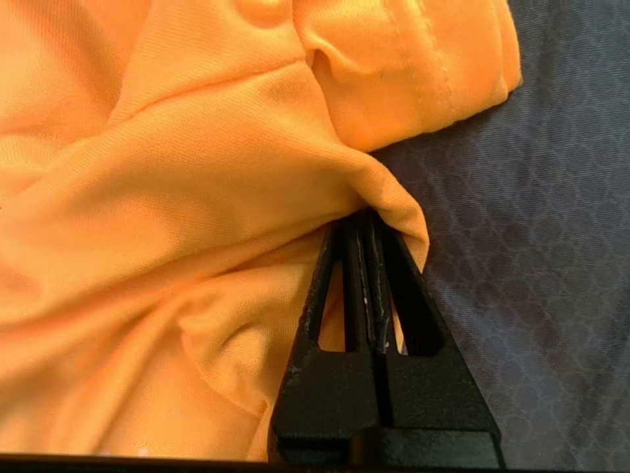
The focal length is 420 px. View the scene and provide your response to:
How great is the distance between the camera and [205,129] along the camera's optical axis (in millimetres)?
90

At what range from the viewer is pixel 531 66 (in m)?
0.10

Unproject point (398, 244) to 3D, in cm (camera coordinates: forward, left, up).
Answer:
(10.1, -2.0, -0.2)

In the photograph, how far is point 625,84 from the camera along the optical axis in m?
0.10

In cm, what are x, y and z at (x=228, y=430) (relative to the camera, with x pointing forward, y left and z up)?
(11.1, 2.3, -5.1)

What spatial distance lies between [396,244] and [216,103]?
0.05 m

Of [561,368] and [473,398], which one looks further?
[561,368]

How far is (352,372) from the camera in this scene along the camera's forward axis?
80mm

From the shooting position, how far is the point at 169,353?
0.11 m

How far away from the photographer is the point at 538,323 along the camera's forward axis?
0.11 m

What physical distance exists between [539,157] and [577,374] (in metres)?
0.06

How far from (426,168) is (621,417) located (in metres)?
0.09

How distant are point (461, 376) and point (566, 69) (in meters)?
0.08

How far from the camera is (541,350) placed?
11.2 centimetres

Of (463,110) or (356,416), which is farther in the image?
(463,110)

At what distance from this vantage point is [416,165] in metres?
0.11

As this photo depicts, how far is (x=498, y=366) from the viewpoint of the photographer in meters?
0.11

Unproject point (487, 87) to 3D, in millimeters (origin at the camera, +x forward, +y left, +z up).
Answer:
(101, -42, 36)

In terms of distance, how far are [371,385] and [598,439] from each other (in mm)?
83

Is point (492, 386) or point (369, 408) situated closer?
point (369, 408)

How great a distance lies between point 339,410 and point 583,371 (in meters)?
0.08
